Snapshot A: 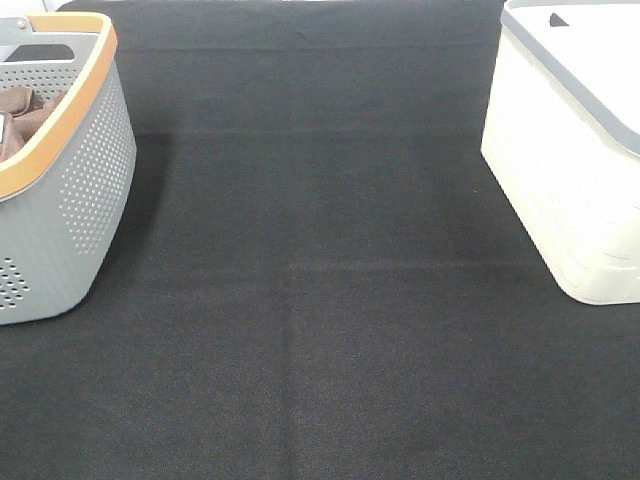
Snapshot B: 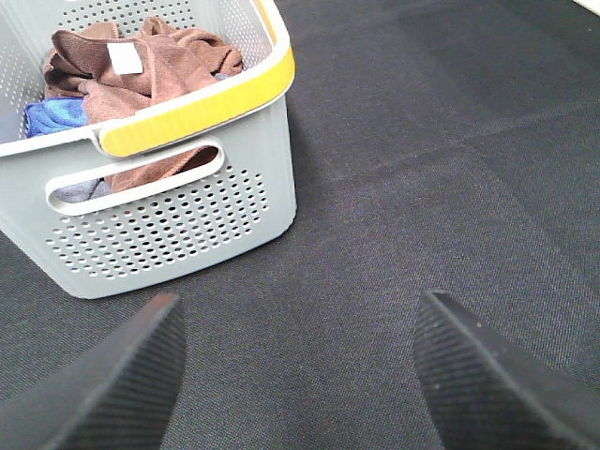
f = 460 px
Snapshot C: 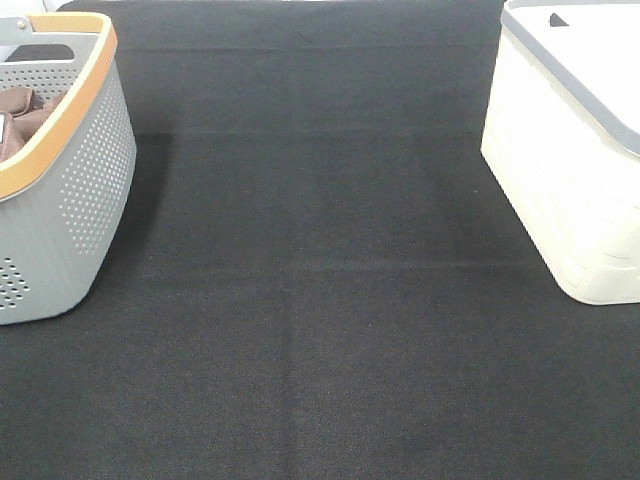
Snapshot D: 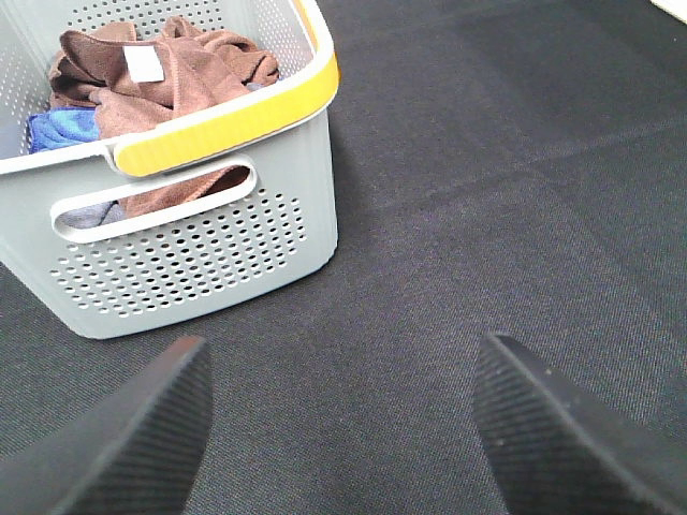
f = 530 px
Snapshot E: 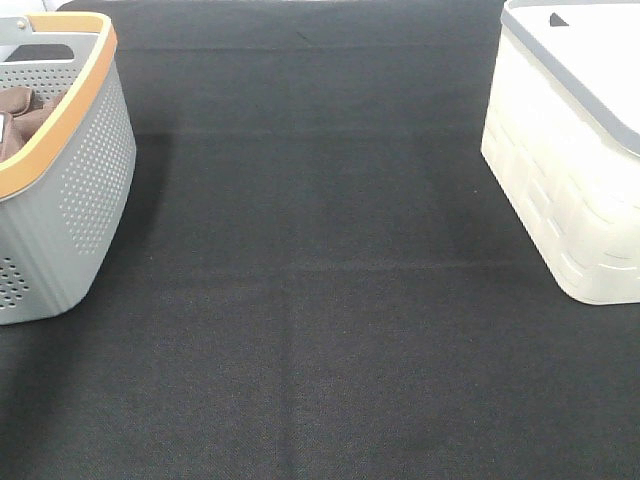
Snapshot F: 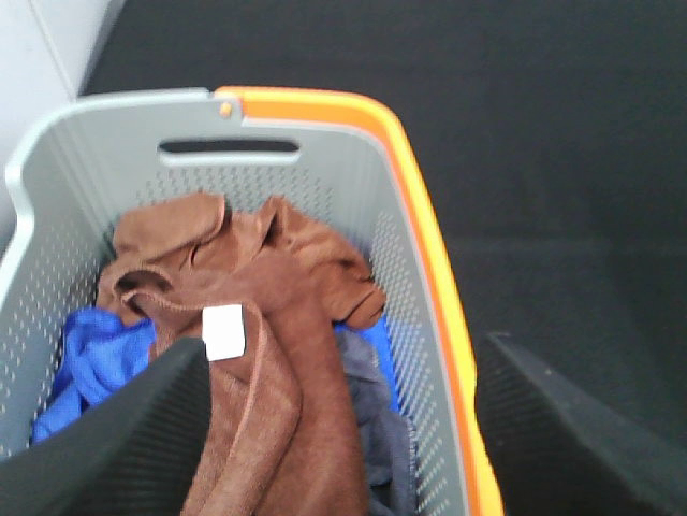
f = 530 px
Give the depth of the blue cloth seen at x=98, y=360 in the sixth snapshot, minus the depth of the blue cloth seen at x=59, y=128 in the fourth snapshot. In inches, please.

-4.3 inches.

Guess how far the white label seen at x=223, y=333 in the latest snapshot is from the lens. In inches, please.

13.8 inches.

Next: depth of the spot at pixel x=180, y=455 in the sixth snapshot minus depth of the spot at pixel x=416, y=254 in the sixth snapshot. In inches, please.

-9.4 inches.

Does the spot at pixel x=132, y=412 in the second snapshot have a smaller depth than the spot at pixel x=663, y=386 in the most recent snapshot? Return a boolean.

True

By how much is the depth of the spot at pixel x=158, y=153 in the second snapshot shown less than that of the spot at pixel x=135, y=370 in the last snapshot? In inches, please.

3.0 inches.

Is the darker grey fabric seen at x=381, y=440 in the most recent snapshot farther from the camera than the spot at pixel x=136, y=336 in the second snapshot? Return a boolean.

True

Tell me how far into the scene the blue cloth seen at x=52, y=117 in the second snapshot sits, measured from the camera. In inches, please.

18.8 inches.

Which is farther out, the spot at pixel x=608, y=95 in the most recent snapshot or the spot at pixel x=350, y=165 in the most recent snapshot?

The spot at pixel x=608, y=95 in the most recent snapshot.

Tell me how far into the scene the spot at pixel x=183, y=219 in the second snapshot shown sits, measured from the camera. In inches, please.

14.5 inches.

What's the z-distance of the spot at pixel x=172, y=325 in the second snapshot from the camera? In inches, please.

4.2 inches.

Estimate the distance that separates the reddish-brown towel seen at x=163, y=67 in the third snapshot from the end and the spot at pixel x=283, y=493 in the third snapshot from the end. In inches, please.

14.1 inches.

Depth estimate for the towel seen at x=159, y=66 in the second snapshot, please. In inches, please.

18.2 inches.

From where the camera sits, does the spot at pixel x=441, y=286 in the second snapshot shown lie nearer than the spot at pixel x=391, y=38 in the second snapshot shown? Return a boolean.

True

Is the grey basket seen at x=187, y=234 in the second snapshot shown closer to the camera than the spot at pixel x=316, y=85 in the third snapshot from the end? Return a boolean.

False

